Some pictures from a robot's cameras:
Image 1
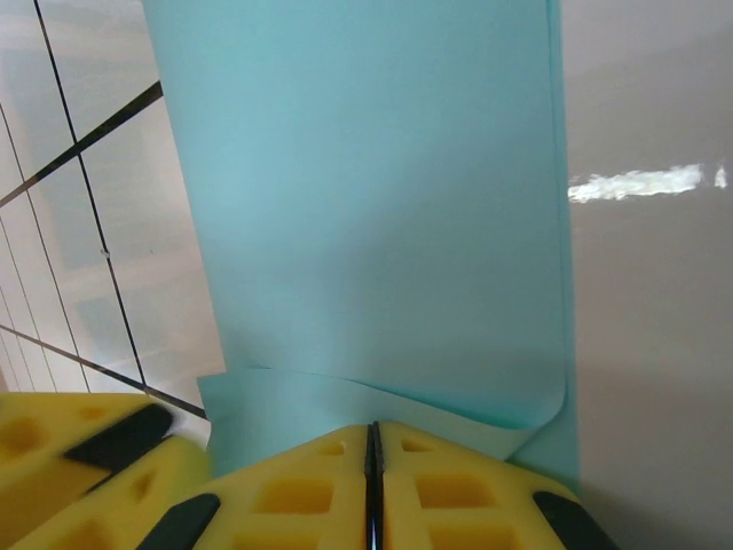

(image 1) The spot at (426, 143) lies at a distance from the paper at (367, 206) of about 1.6 cm.
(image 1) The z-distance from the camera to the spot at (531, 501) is 6.0 cm.
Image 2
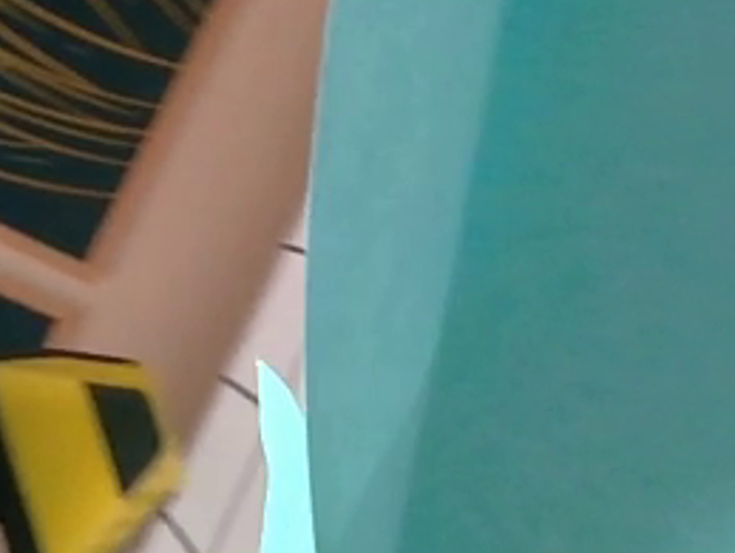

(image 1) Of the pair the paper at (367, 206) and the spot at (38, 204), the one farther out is the spot at (38, 204).
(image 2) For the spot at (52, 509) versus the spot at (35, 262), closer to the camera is the spot at (52, 509).
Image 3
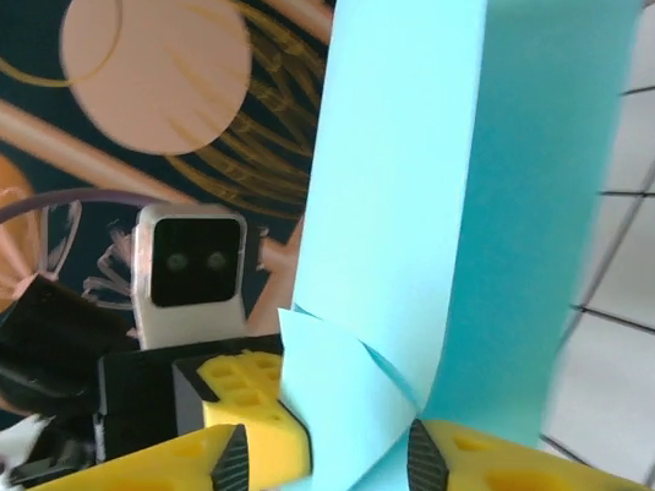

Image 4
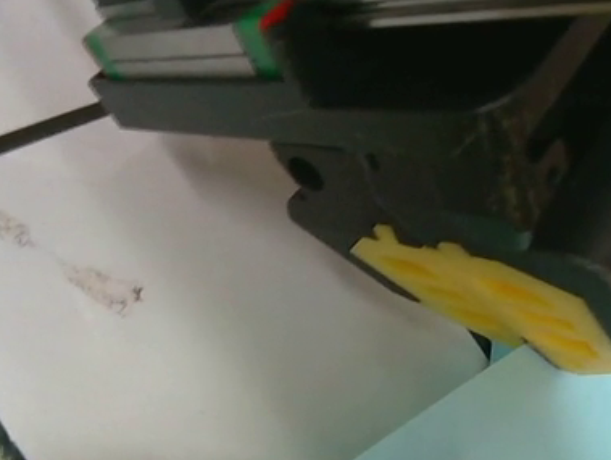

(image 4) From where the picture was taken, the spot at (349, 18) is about 6.8 cm away.
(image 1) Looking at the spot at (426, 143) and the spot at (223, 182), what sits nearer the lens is the spot at (426, 143).
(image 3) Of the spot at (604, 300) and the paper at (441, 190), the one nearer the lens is the paper at (441, 190).
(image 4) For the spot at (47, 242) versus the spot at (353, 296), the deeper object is the spot at (353, 296).
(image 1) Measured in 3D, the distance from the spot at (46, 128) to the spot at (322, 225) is 17.3 cm.
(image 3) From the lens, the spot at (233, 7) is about 70.7 cm away.
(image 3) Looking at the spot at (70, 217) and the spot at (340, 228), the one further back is the spot at (70, 217).
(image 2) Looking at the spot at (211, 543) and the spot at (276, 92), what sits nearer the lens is the spot at (211, 543).
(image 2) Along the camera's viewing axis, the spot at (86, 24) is 75.6 cm out.
